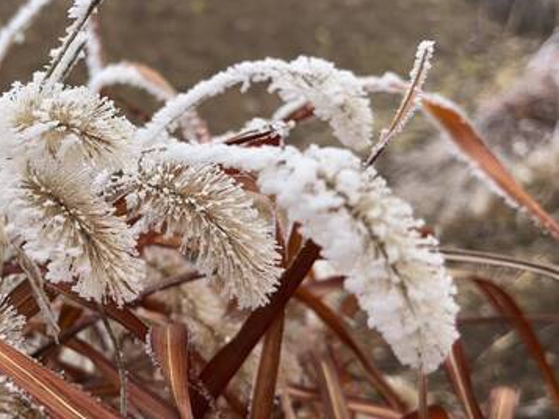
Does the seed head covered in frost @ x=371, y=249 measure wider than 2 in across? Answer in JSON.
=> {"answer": false}
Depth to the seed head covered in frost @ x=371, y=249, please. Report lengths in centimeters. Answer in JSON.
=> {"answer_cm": 41.8}
